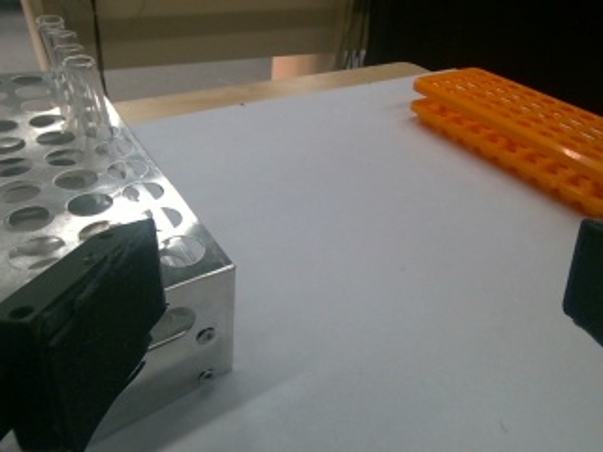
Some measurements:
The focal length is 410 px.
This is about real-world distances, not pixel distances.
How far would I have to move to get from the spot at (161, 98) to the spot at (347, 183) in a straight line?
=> Around 28.4 centimetres.
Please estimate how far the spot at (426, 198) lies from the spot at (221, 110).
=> Around 24.0 centimetres.
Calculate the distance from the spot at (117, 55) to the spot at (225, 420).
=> Around 154.6 centimetres.
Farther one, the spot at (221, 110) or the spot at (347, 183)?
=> The spot at (221, 110).
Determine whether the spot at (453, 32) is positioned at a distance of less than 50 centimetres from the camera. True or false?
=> False.
